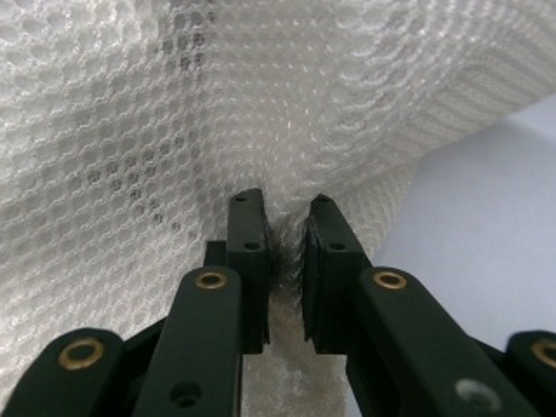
Operator: Please report the distance between the lens and the spot at (94, 158).
1) 0.236 m
2) 0.122 m
3) 0.063 m
4) 0.454 m
Robot: 2
Operator: I'd like the distance from the camera to the spot at (452, 216).
1) 0.089 m
2) 0.175 m
3) 0.342 m
4) 0.046 m
Robot: 2
Operator: What's the distance between the spot at (478, 240) and the spot at (94, 158)?
1) 0.333 m
2) 0.157 m
3) 0.229 m
Robot: 2
Operator: distance camera the spot at (530, 258)
1) 0.092 m
2) 0.164 m
Robot: 2
